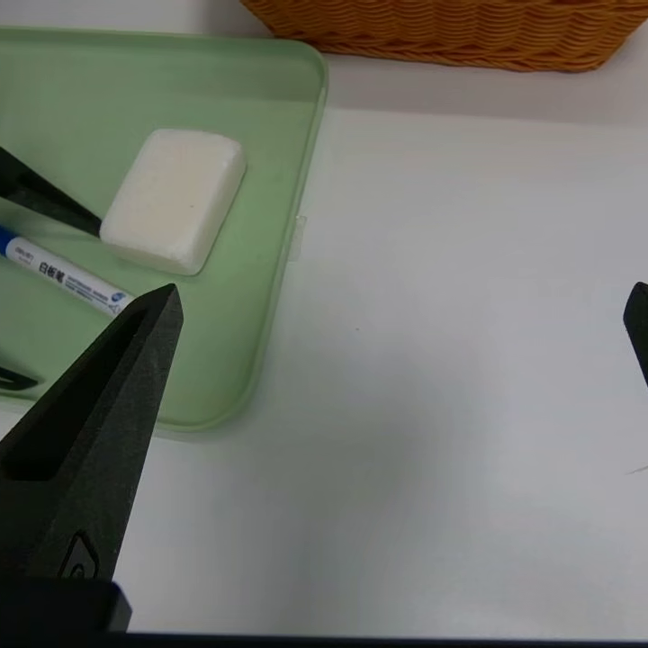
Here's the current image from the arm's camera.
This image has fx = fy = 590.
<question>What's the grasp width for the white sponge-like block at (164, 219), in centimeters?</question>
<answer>6.2</answer>
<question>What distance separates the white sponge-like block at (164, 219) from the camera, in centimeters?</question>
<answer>32.6</answer>
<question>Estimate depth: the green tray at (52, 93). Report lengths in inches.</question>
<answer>16.1</answer>
